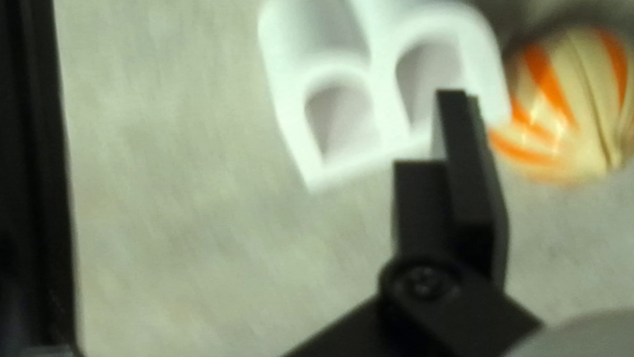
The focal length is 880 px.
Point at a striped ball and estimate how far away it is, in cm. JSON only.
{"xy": [580, 104], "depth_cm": 26.0}
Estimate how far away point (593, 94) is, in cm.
26.1
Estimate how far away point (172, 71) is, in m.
0.272
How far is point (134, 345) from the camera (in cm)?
34.6
